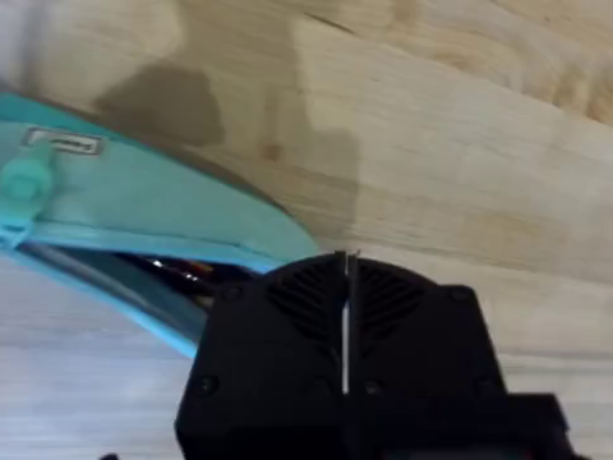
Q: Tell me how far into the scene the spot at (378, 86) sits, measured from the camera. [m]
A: 0.302 m.
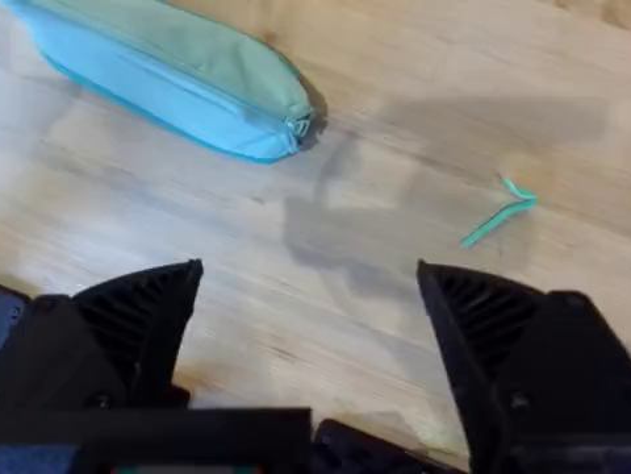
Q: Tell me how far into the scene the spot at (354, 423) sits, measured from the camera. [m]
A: 0.444 m.
